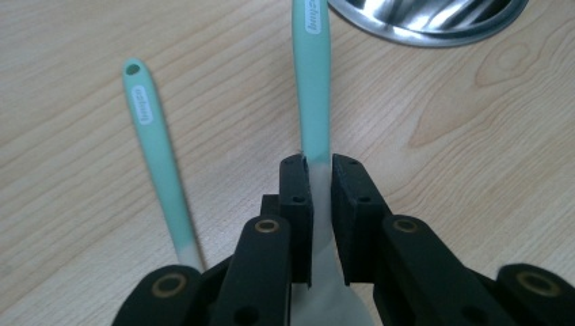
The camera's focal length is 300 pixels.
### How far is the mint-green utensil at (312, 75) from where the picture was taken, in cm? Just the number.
10.8

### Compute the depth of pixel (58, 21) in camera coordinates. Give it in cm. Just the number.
17.9

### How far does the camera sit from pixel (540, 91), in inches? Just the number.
6.4

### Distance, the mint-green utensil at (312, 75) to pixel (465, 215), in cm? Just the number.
10.0

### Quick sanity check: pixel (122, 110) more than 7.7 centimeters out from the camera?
yes

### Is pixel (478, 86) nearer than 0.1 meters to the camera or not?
no

